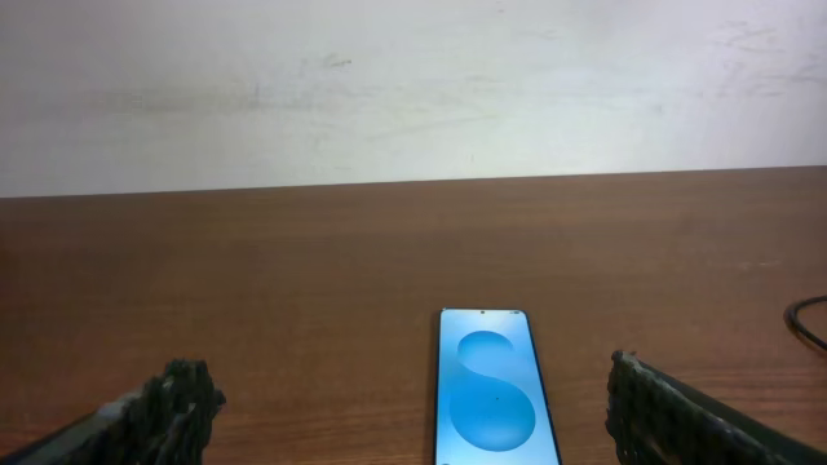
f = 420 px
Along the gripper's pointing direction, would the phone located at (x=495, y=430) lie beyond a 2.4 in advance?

yes

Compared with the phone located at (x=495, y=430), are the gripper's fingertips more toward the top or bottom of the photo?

Top.

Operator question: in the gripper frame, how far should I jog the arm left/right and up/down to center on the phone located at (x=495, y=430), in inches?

2.0 in to the right, 6.1 in down.

